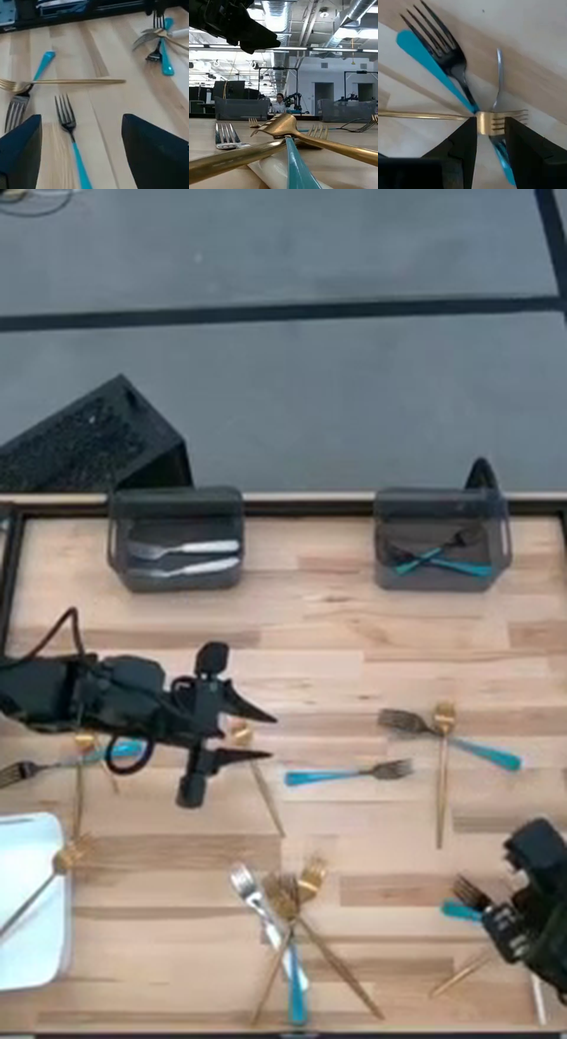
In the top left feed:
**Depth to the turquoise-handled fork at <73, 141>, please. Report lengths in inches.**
Maybe 11.9 in.

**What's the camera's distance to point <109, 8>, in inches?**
It's roughly 21.8 in from the lens.

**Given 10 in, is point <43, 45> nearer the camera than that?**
No

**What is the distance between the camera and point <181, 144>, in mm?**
Roughly 79 mm from the viewpoint.

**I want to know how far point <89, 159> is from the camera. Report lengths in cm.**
28.5 cm, roughly.

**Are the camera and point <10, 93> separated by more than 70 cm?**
No

